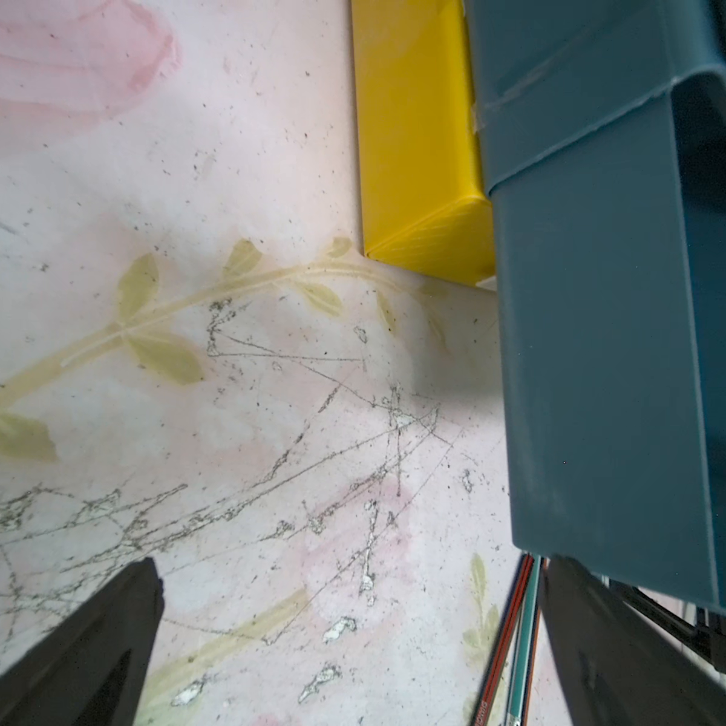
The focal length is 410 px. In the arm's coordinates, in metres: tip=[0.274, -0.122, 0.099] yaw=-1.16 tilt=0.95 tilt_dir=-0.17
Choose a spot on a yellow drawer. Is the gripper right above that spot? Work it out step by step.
Yellow drawer: pixel (414, 158)
Spot straight below the gripper: (222, 543)
Offset right in the image ≈ 0.057 m
Offset up in the image ≈ 0.157 m
Image right, in the arm's axes = (cos(yaw), sin(yaw)) = (cos(-1.16), sin(-1.16)) = (0.399, -0.917)
Image up, in the arm's axes = (-sin(yaw), cos(yaw)) = (0.917, 0.399)
Move = offset right × image right + offset up × image up = 0.057 × (0.399, -0.917) + 0.157 × (0.917, 0.399) = (0.167, 0.010) m
Goal = tip + move = (0.274, -0.122) + (0.167, 0.010) = (0.441, -0.112) m
Length of the move = √(0.167² + 0.010²) = 0.167 m
Lined up (within 0.02 m)? 0.167 ≥ 0.02, so no
